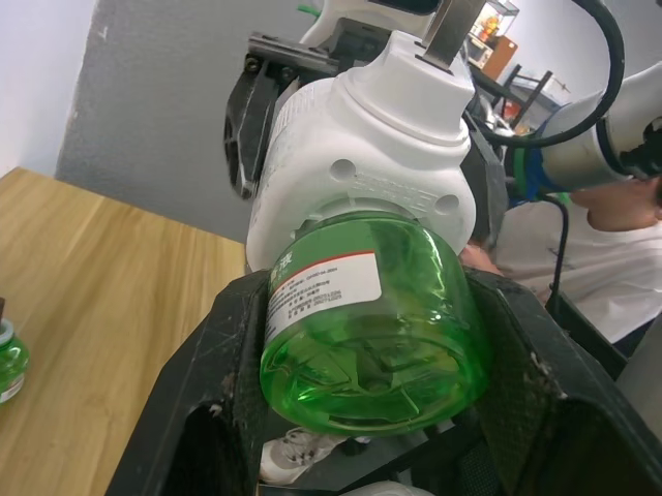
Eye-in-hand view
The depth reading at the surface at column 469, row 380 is 72 millimetres.
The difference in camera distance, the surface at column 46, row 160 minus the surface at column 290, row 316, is 534 millimetres.
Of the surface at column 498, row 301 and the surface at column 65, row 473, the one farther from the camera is the surface at column 65, row 473.
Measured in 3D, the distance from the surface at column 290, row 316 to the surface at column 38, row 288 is 372 millimetres.
